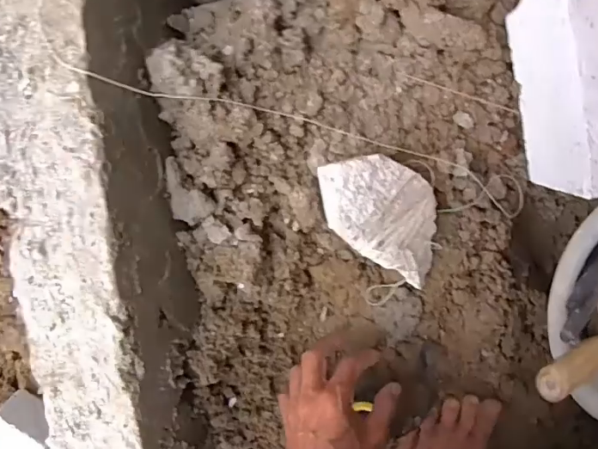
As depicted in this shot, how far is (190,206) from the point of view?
0.490 metres

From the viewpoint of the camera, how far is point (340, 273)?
0.528 m

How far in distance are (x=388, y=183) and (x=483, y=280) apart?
0.159 m

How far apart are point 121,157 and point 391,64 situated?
27.4 centimetres

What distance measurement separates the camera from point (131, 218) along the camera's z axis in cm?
43.7

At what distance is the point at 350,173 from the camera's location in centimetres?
47.0

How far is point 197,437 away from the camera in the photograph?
1.617 feet

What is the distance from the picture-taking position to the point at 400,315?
0.541 meters

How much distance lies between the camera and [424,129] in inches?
20.90

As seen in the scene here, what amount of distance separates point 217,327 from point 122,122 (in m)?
0.216

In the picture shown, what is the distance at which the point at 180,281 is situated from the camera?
1.660 feet

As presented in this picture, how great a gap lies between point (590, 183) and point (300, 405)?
0.335m

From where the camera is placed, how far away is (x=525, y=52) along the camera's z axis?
1.518 feet

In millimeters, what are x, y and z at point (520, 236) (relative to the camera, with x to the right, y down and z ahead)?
(267, 7, 604)

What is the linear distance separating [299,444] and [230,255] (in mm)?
184

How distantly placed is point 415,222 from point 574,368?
199 millimetres

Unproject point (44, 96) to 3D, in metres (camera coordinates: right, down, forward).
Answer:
(-0.212, -0.116, 0.398)

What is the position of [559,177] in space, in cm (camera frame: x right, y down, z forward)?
(24.5, -5.4, 46.3)
